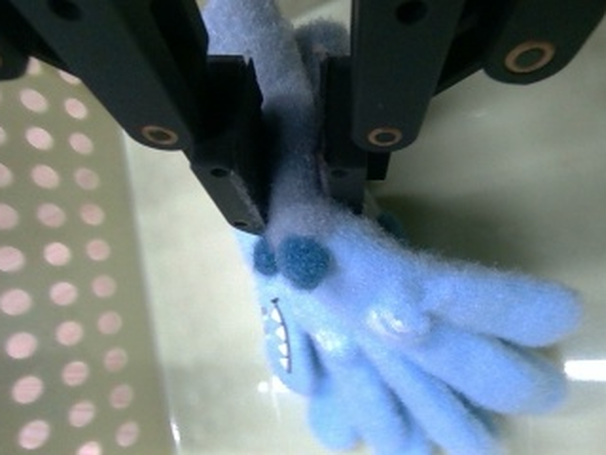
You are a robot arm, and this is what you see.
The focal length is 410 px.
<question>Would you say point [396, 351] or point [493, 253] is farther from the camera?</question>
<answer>point [493, 253]</answer>
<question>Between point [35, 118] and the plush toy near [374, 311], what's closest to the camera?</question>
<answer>plush toy near [374, 311]</answer>
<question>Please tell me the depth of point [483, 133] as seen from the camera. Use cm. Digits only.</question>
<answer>11.9</answer>
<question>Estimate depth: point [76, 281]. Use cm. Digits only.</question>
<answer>16.5</answer>
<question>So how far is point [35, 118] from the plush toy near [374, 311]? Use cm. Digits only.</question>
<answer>15.2</answer>
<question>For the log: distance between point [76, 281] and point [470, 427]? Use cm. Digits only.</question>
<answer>14.7</answer>
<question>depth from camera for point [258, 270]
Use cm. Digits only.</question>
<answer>10.9</answer>
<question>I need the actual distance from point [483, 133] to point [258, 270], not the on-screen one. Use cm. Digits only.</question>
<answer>7.7</answer>
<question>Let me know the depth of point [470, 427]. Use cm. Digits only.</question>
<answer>9.1</answer>
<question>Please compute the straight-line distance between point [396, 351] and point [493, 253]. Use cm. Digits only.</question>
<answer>4.9</answer>
